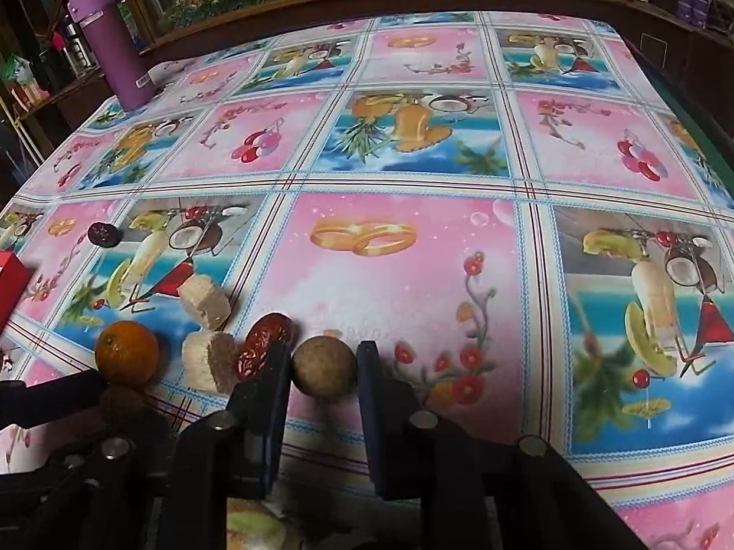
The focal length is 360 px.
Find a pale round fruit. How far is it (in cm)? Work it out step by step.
Pixel: (325, 362)
Endpoints: (324, 335), (324, 400)
Size in pixels = 400 - 335 = 65 px
True size: about 2.2 cm
Depth = focal length * true size / size in pixels = 360 * 2.2 / 65 = 12.2 cm
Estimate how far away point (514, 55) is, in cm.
29.4
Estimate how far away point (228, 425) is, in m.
0.075
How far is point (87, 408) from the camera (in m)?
0.140
